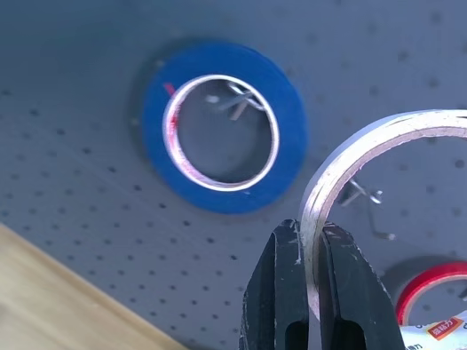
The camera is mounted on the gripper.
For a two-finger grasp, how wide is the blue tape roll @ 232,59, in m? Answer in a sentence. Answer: The blue tape roll @ 232,59 measures 0.116 meters across.
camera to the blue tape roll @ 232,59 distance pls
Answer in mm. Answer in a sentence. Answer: The camera is separated from the blue tape roll @ 232,59 by 222 millimeters.
